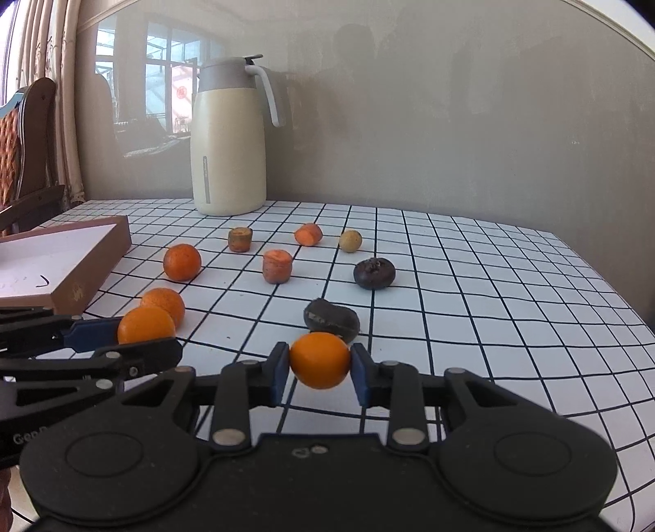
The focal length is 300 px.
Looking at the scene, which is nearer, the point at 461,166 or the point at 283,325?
the point at 283,325

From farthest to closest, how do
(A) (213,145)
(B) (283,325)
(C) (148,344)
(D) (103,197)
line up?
(D) (103,197), (A) (213,145), (B) (283,325), (C) (148,344)

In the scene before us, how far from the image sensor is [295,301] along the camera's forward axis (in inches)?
11.01

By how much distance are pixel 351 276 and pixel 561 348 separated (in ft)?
0.759

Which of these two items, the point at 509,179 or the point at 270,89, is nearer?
the point at 270,89

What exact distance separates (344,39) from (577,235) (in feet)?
2.075

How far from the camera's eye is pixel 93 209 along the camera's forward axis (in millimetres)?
567

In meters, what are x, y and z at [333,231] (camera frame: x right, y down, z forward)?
(0.019, -0.068, 0.439)

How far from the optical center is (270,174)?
58.1 cm

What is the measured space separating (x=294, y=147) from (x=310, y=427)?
1.686 feet

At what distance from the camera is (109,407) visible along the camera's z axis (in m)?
0.057

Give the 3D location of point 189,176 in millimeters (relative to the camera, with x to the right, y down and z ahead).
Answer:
(-294, -227, 612)

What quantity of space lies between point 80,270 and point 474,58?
67.8 cm

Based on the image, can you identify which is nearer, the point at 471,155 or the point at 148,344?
the point at 148,344

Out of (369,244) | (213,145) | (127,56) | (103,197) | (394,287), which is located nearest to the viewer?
(394,287)

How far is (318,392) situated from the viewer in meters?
0.188

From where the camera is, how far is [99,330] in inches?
5.73

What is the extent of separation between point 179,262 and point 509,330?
32.9 cm

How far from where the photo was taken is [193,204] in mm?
560

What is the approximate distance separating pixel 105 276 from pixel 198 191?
0.765 feet

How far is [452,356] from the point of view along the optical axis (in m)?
0.215

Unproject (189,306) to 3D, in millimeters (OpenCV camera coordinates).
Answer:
(-123, 27, 267)

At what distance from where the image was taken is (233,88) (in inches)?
15.72
